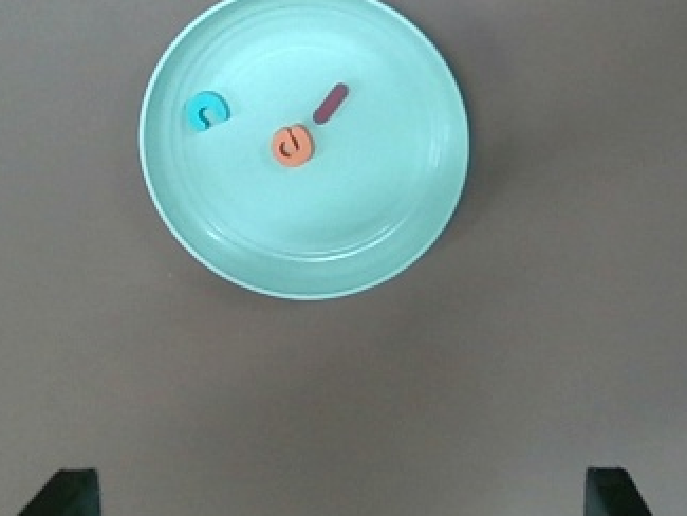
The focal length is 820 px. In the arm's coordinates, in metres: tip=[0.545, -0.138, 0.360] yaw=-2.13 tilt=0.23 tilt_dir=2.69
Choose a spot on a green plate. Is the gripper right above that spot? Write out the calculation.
Green plate: at (351, 231)
Where the gripper would land: (365, 95)
Gap right in the picture: about -0.011 m
Gap up in the picture: about -0.088 m
Picture right, in the arm's axes = (cos(yaw), sin(yaw)) = (cos(-2.13), sin(-2.13)) = (-0.531, -0.848)
Picture up, in the arm's axes = (-sin(yaw), cos(yaw)) = (0.848, -0.531)
Move = gap right * picture right + gap up * picture up = -0.011 * (-0.531, -0.848) + (-0.088) * (0.848, -0.531) = (-0.069, 0.056) m
New position = tip + move = (0.545, -0.138) + (-0.069, 0.056) = (0.476, -0.082) m
Distance to move = sqrt((-0.069)^2 + 0.056^2) = 0.089 m
Lined up (within 0.02 m)? 0.089 >= 0.02, so no
